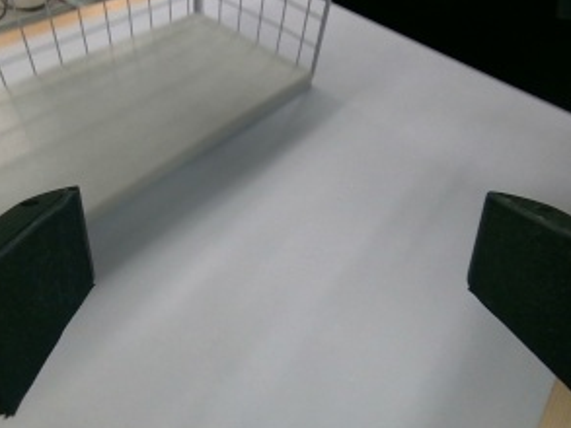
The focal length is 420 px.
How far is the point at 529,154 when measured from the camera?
39.9 centimetres

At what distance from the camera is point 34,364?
70 mm

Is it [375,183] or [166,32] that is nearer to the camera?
[375,183]

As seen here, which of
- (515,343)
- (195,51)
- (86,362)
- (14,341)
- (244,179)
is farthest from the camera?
(195,51)

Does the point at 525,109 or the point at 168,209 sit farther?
the point at 525,109

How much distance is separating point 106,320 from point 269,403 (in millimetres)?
101

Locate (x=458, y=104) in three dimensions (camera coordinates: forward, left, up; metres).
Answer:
(0.437, -0.172, 0.110)

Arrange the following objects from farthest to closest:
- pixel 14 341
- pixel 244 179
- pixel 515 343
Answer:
pixel 244 179 → pixel 515 343 → pixel 14 341

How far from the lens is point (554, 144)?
0.416 metres

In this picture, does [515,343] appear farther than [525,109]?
No

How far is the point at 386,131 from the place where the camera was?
386mm

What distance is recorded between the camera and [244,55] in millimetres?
410

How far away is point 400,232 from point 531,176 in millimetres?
150

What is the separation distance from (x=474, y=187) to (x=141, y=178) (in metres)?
0.261

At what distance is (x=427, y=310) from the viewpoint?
0.271m

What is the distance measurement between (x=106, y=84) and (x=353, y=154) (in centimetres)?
21.6

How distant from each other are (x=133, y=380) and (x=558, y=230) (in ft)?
0.665

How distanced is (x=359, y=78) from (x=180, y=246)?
272mm

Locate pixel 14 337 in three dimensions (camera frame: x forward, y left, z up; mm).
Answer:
(65, 44, -20)

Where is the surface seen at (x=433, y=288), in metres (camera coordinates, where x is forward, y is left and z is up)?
(0.283, -0.096, -0.049)

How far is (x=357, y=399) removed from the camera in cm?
22.6

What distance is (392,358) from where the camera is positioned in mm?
246

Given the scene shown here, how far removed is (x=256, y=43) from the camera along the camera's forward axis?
0.429 m
